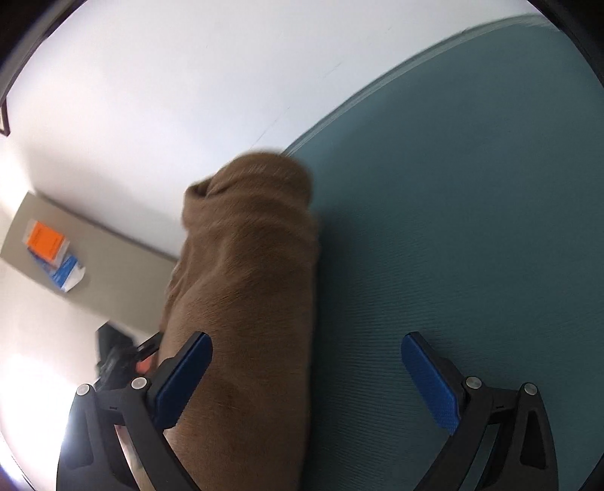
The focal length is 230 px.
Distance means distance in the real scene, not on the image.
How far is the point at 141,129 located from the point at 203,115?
0.525ft

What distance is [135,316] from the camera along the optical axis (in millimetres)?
757

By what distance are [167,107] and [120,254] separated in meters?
0.75

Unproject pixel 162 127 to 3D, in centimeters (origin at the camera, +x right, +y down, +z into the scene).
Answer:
(-28.1, -26.3, 34.2)

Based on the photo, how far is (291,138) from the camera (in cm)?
38.2

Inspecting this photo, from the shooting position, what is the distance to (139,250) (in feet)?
2.70

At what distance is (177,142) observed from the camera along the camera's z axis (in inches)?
15.03

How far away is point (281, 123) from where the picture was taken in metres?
0.35

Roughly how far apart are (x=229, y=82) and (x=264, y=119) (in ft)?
0.31

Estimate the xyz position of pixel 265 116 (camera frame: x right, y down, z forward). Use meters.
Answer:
(-0.067, -0.246, 0.343)

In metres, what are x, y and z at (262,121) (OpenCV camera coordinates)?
(-0.073, -0.243, 0.352)

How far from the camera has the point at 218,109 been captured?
322 millimetres

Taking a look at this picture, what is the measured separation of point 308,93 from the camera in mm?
298

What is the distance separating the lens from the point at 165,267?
0.90 m

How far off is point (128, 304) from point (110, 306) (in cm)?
8.7

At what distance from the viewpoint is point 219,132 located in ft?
1.22

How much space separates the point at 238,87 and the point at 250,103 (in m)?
0.04

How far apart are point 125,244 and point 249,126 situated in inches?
32.07
